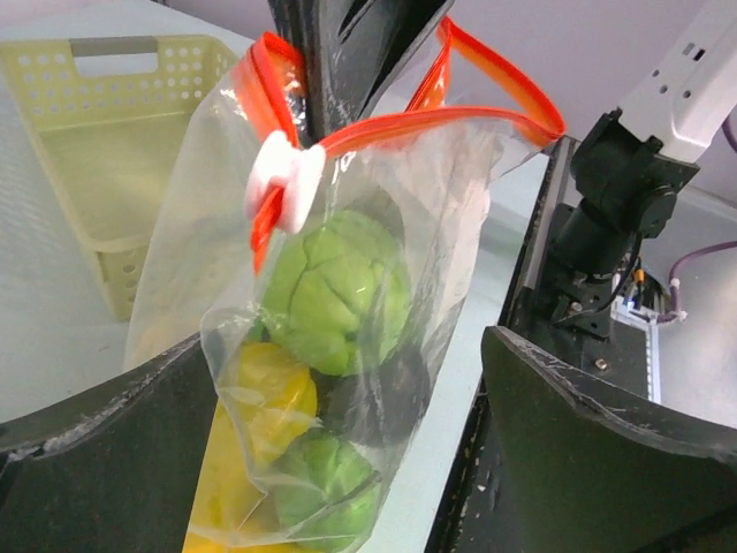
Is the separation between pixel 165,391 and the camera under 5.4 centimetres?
No.
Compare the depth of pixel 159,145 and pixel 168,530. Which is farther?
Looks like pixel 159,145.
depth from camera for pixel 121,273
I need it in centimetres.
About 31.0 centimetres.
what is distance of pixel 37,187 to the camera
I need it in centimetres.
42.5 centimetres or so.
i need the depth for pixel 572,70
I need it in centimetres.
67.9 centimetres.
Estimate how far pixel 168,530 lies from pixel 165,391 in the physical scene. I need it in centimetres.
Best guess: 3.1 centimetres.
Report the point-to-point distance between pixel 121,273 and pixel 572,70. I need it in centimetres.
About 63.5 centimetres, straight-line.
